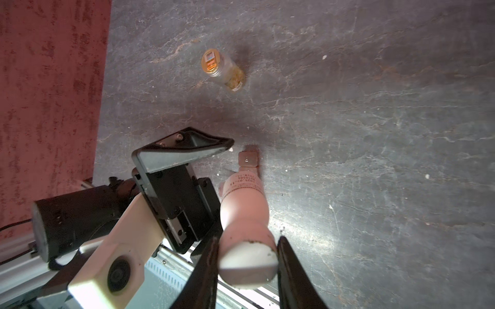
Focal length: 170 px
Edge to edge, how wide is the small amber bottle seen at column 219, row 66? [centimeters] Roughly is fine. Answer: 5cm.
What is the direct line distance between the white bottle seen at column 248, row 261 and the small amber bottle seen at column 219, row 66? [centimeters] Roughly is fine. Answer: 28cm.
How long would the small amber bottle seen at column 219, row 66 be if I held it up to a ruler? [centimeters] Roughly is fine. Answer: 9cm.
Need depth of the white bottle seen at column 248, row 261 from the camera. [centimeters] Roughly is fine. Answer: 8cm.
